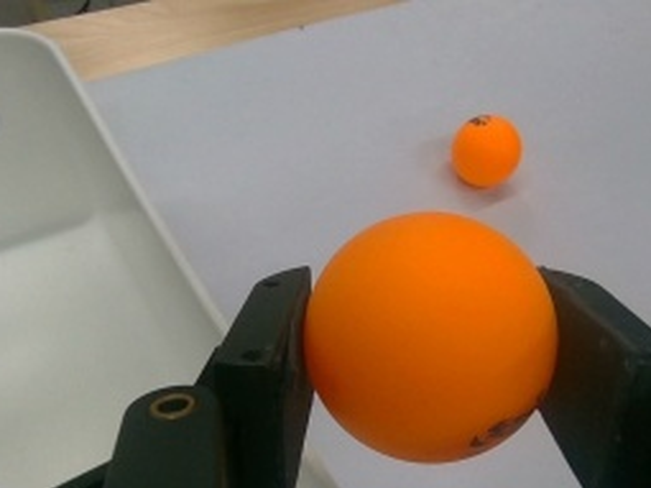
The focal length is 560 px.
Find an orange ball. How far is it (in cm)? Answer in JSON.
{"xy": [430, 320], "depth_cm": 8.1}
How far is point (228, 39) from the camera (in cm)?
41.2
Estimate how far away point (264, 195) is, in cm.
30.9
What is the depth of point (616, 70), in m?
0.422
